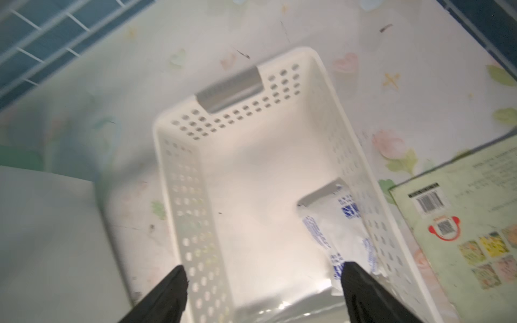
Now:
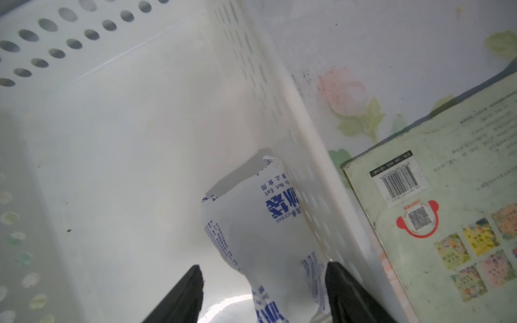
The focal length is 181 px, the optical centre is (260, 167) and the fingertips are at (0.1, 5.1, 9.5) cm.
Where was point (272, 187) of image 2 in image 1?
[344, 201]
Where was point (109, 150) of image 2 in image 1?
[245, 171]
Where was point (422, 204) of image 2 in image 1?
[447, 218]
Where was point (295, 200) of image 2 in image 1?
[357, 210]
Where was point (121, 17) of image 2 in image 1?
[265, 106]
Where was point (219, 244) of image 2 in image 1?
[312, 229]
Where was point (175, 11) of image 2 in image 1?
[288, 100]
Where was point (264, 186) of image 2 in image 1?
[340, 198]
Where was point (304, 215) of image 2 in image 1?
[362, 218]
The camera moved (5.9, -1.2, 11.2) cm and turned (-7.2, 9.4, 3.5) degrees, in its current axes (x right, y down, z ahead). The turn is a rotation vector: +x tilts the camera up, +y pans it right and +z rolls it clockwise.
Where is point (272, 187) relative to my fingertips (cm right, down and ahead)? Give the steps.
Same point in image 1: (344, 201)
Lens distortion: small
Corrected for the turn = (344, 201) rotated by (7.2, -9.4, -3.5) degrees = (310, 173)
Shift in x = 310 − 272 = 38 px
Pixels from centre = 310 − 260 = 50 px
Depth = (focal length × move right − pixels from centre × move ahead) ÷ shift = (181 × 5.9 − 50 × 11.2) ÷ 38 = (1067.9 − 560) ÷ 38 = 507.9 ÷ 38 = 13.4 cm
Right of the camera = (x − centre x) × depth ÷ focal length = (272 − 260) × 13.4 ÷ 181 = 0.9 cm
Down from the camera = (y − centre y) × depth ÷ focal length = (187 − 167) × 13.4 ÷ 181 = 1.5 cm
From the fingertips = (right, down, depth) − fingertips = (0.9, 1.5, 13.4) − (0.1, 5.1, 9.5) = (0.8, -3.6, 3.9) cm
If I closed now, would that point be between the fingertips? no
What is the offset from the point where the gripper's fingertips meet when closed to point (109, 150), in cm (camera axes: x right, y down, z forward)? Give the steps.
Same point in image 1: (245, 171)
Lens distortion: small
Corrected for the turn = (245, 171) rotated by (7.2, -9.4, -3.5) degrees = (214, 150)
Shift in x = 214 − 109 = 105 px
Pixels from centre = 214 − 260 = -46 px
Depth = (focal length × move right − pixels from centre × move ahead) ÷ shift = (181 × 5.9 − (-46) × 11.2) ÷ 105 = (1067.9 − (-515.2)) ÷ 105 = 1583.1 ÷ 105 = 15.1 cm
Right of the camera = (x − centre x) × depth ÷ focal length = (109 − 260) × 15.1 ÷ 181 = -12.6 cm
Down from the camera = (y − centre y) × depth ÷ focal length = (150 − 167) × 15.1 ÷ 181 = -1.4 cm
From the fingertips = (right, down, depth) − fingertips = (-12.6, -1.4, 15.1) − (0.1, 5.1, 9.5) = (-12.7, -6.5, 5.6) cm
If I closed now, would that point be between the fingertips? no
